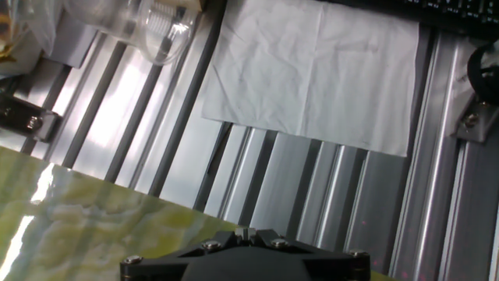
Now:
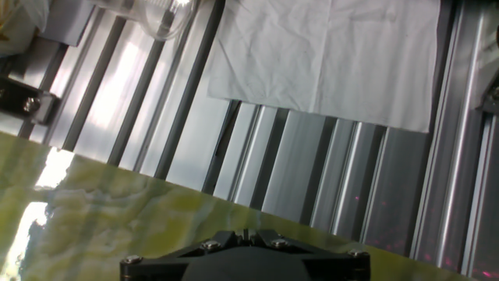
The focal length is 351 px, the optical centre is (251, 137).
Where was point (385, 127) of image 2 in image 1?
[366, 151]
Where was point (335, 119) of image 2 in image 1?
[320, 141]
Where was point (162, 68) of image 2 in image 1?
[160, 90]
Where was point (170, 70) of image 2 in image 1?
[167, 92]
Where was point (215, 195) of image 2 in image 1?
[206, 212]
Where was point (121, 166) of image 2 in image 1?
[117, 183]
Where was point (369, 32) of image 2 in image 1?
[353, 62]
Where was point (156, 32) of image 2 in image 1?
[154, 57]
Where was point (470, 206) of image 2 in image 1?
[445, 227]
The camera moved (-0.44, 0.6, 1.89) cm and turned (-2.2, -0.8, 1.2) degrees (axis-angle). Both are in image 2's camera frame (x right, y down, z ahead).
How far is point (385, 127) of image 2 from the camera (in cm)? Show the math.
In image 1: (366, 151)
Lens distortion: small
Without the rotation = (366, 151) rotated by (2.2, 0.8, -1.2) degrees = (372, 135)
Shift in x = 372 - 385 = -13 px
Pixels from centre = 372 - 251 = 121 px
Depth = (focal length · move right - pixels from centre · move ahead) / shift = (351 · (-0.44) - 121 · 1.89) / (-13) = (-154.44 - 228.69) / (-13) = -383.13 / (-13) = 29.5 cm
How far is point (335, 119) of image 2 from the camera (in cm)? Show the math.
In image 1: (320, 141)
Lens distortion: small
Without the rotation = (320, 141) rotated by (2.2, 0.8, -1.2) degrees = (325, 126)
Shift in x = 325 - 335 = -10 px
Pixels from centre = 325 - 251 = 74 px
Depth = (focal length · move right - pixels from centre · move ahead) / shift = (351 · (-0.44) - 74 · 1.89) / (-10) = (-154.44 - 139.86) / (-10) = -294.3 / (-10) = 29.4 cm
